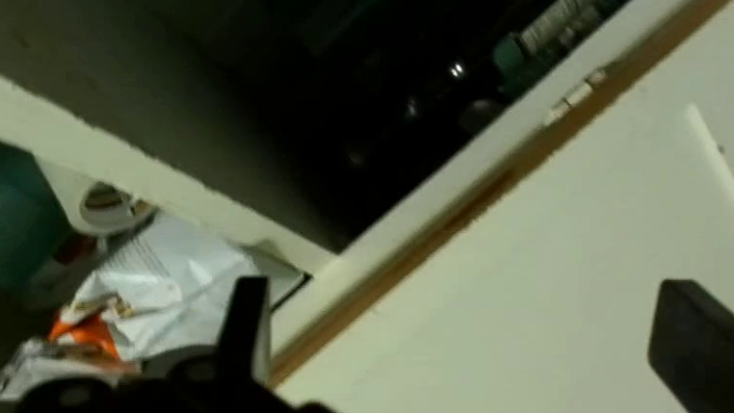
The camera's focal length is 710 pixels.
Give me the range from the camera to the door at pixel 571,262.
~19.1 in.
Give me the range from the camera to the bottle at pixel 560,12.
~20.2 in.
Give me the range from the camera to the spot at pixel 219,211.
~13.4 in.
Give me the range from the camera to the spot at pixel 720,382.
~5.4 in.
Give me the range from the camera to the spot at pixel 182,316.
~15.9 in.
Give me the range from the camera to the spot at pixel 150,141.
~11.7 in.
